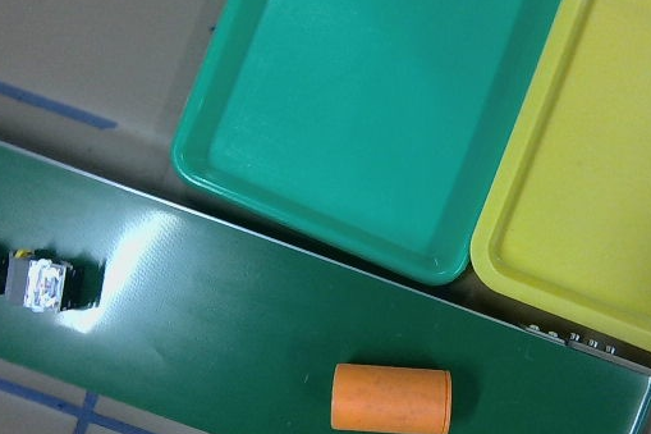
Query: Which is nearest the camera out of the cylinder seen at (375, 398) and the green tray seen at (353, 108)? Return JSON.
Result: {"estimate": "cylinder"}
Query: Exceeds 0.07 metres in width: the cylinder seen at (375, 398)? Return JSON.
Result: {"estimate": false}
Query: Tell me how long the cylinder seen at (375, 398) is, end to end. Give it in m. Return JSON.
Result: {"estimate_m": 0.083}
